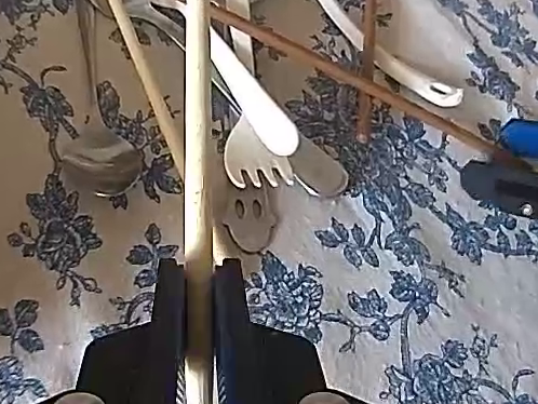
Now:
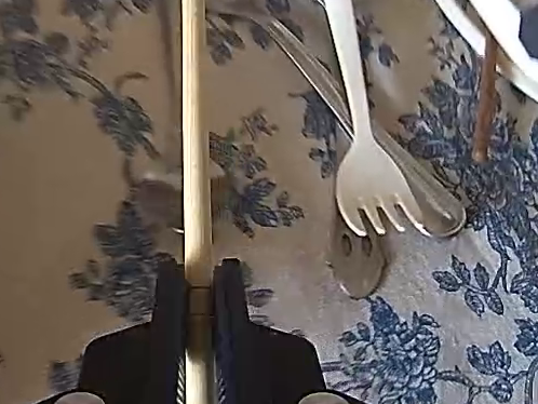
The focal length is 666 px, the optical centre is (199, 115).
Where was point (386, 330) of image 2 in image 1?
[275, 278]
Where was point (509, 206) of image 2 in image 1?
[382, 177]
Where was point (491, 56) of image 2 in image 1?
[369, 51]
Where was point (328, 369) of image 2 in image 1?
hidden
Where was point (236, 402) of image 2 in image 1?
on the gripper
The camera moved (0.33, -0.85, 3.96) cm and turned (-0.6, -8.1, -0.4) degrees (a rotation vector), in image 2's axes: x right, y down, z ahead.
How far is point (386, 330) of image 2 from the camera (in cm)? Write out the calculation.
In image 1: (275, 278)
Lens distortion: too large to triangulate
Depth by eye: about 19.2 cm
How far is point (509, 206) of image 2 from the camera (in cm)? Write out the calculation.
In image 1: (382, 177)
Lens distortion: too large to triangulate
Depth by eye: about 22.0 cm
